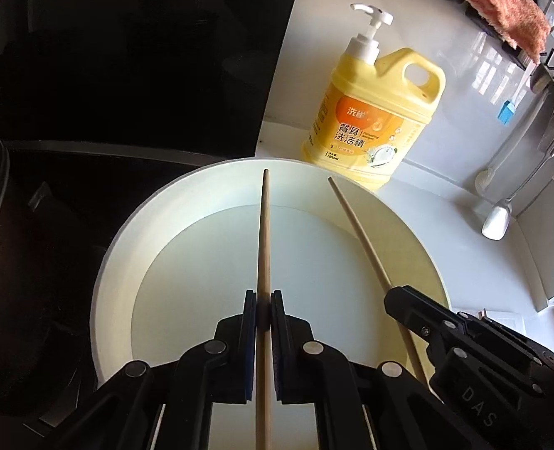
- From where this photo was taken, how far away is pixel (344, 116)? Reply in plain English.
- Its depth is about 26.6 centimetres.
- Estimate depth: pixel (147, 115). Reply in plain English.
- It's about 27.0 centimetres away.
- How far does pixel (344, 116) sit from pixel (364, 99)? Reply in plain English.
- roughly 3.3 centimetres
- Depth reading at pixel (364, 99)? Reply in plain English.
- Close to 24.3 centimetres.
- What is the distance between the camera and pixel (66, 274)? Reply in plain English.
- The camera is 14.8 centimetres from pixel (66, 274).
